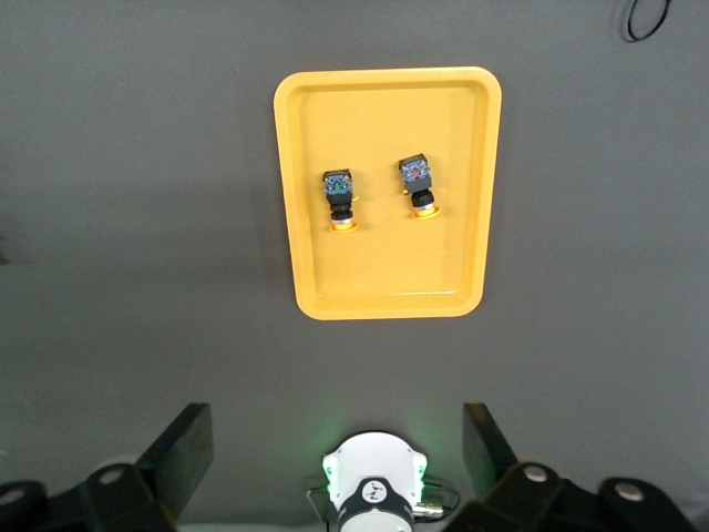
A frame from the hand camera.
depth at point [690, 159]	0.550 metres
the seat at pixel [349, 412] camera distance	no seat in view
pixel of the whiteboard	can't see any whiteboard
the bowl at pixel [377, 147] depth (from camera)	not in view
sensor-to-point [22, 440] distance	0.788 metres
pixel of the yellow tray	[388, 194]
